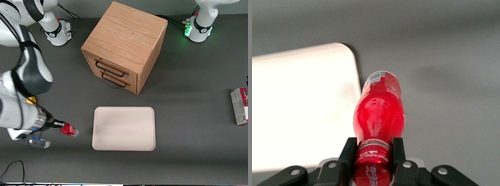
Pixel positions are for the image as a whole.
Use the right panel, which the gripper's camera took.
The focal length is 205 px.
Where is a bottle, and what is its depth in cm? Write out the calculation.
Pixel: (378, 111)
Opposite edges: (354, 131), (402, 131)
Apparent span = 402 - 354 = 48 px
Actual span ≈ 4.1 cm
Distance from the camera = focal length * actual span / apparent span = 205 * 4.1 / 48 = 17.5 cm
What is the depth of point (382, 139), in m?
0.148
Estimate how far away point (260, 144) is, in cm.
47.7
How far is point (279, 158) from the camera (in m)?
0.480
